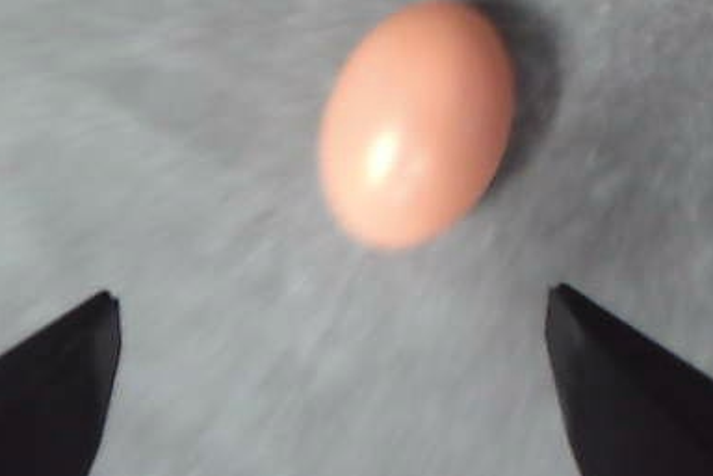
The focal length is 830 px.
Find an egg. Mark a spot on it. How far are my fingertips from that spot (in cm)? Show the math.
Where the fingertips would meet: pixel (339, 315), depth ≈ 12.3 cm
Egg: pixel (416, 125), depth ≈ 18.7 cm
Forward = object depth - fingertip depth = 18.7 - 12.3 = 6.4 cm
Right of the fingertips ≈ 1.8 cm
Down from the fingertips ≈ -2.7 cm
Distance = √(forward² + right² + down²) = √(6.4² + 1.8² + (-2.7)²) = 7.2 cm
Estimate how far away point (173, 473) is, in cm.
23.2
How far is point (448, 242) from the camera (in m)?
0.22
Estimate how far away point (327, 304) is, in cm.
22.5
